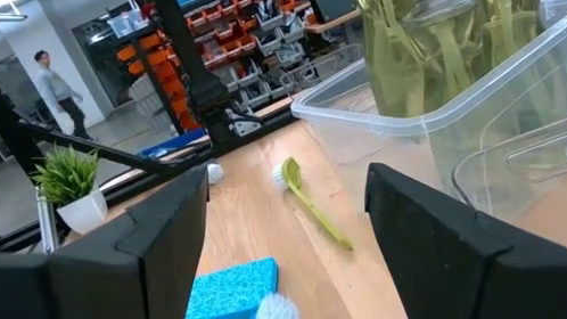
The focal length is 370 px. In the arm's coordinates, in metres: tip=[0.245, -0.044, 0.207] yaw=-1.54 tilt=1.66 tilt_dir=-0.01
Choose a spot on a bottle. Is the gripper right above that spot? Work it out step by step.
Bottle: pixel (441, 22)
Where the gripper would land: below the picture
Error right in the picture ≈ 0.149 m
Error up in the picture ≈ 0.200 m
Picture right, in the arm's axes = (cos(yaw), sin(yaw)) = (cos(-1.54), sin(-1.54)) = (0.031, -1.000)
Picture up, in the arm's axes = (-sin(yaw), cos(yaw)) = (1.000, 0.031)
Move = error right * picture right + error up * picture up = 0.149 * (0.031, -1.000) + 0.200 * (1.000, 0.031) = (0.205, -0.143) m
Goal = tip + move = (0.245, -0.044) + (0.205, -0.143) = (0.450, -0.187) m
Length of the move = sqrt(0.205^2 + (-0.143)^2) = 0.250 m
Lined up (within 0.02 m)? 0.250 >= 0.02, so no
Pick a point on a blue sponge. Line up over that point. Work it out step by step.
Blue sponge: pixel (230, 291)
Where the gripper would land: below the picture
Error right in the picture ≈ -0.118 m
Error up in the picture ≈ 0.211 m
Picture right, in the arm's axes = (cos(yaw), sin(yaw)) = (cos(-1.54), sin(-1.54)) = (0.031, -1.000)
Picture up, in the arm's axes = (-sin(yaw), cos(yaw)) = (1.000, 0.031)
Move = error right * picture right + error up * picture up = -0.118 * (0.031, -1.000) + 0.211 * (1.000, 0.031) = (0.207, 0.125) m
Goal = tip + move = (0.245, -0.044) + (0.207, 0.125) = (0.452, 0.081) m
Length of the move = sqrt(0.207^2 + 0.125^2) = 0.242 m
Lined up to begin with (within 0.02 m)? 0.242 >= 0.02, so no
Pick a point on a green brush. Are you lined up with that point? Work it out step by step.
Green brush: pixel (286, 172)
Where the gripper would land: below the picture
Error right in the picture ≈ -0.028 m
Error up in the picture ≈ 0.378 m
Picture right, in the arm's axes = (cos(yaw), sin(yaw)) = (cos(-1.54), sin(-1.54)) = (0.031, -1.000)
Picture up, in the arm's axes = (-sin(yaw), cos(yaw)) = (1.000, 0.031)
Move = error right * picture right + error up * picture up = -0.028 * (0.031, -1.000) + 0.378 * (1.000, 0.031) = (0.377, 0.040) m
Goal = tip + move = (0.245, -0.044) + (0.377, 0.040) = (0.622, -0.004) m
Length of the move = sqrt(0.377^2 + 0.040^2) = 0.379 m
Lined up (within 0.02 m)? 0.379 >= 0.02, so no
